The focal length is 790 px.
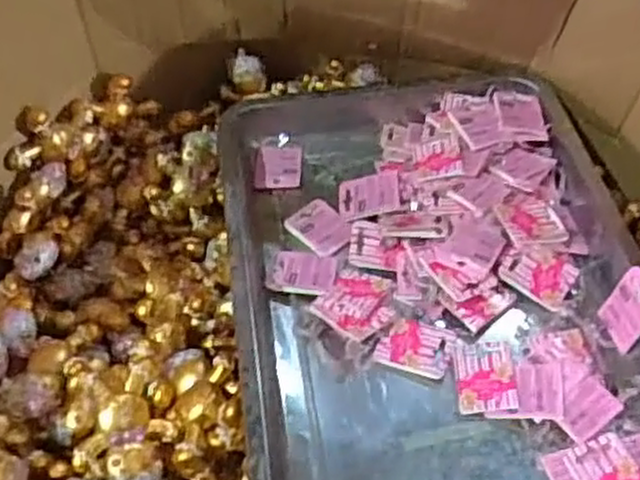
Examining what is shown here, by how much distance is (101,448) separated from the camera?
607mm

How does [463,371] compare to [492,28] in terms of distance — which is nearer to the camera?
[463,371]

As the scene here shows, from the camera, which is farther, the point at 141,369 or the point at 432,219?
the point at 432,219

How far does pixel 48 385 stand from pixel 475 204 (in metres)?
0.398

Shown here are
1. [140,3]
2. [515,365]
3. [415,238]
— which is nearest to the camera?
[515,365]

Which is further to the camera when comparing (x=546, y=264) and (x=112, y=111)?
(x=112, y=111)

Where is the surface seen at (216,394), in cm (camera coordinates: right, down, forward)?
(-8.2, 12.3, 62.6)

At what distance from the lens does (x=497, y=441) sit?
586 mm

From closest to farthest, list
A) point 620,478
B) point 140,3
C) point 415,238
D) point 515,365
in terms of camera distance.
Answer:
1. point 620,478
2. point 515,365
3. point 415,238
4. point 140,3

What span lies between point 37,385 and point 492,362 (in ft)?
1.195

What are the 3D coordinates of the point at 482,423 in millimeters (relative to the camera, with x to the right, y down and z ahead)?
(123, 139, 596)

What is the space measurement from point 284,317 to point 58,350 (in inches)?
7.59

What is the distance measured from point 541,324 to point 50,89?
528mm

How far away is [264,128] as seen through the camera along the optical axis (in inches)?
31.98

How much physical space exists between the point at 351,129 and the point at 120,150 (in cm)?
25.9

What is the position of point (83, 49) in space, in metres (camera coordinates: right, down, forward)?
(-0.240, -0.193, 0.801)

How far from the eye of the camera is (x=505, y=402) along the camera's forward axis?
0.600m

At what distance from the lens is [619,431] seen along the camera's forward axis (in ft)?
1.923

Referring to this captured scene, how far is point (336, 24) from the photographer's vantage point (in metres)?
0.821

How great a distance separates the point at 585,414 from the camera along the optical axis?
1.915 ft

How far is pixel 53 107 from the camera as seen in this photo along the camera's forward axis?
810mm

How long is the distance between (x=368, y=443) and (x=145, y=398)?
0.604 feet

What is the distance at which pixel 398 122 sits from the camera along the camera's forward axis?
821 mm
